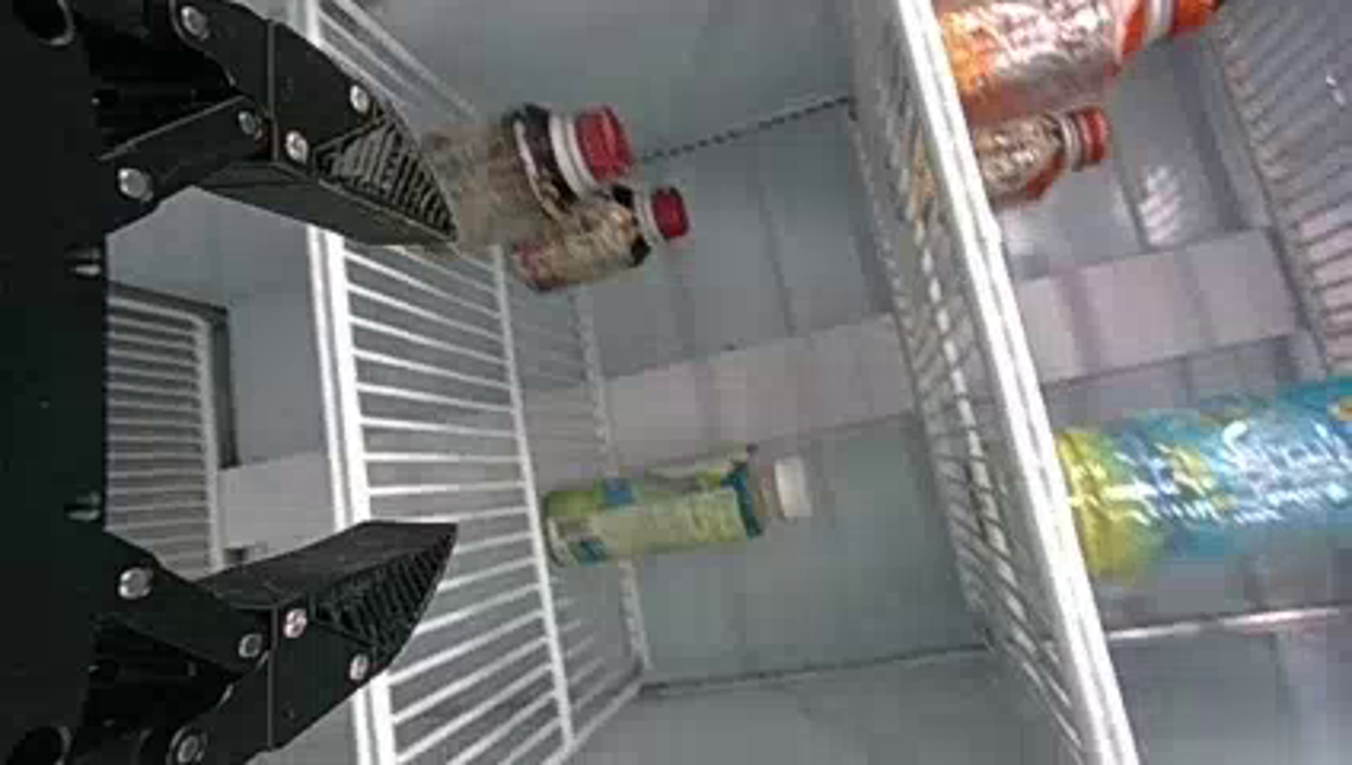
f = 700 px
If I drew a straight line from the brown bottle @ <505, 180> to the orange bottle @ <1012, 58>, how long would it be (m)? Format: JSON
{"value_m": 0.252}

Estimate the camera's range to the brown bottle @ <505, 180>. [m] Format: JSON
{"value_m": 0.364}

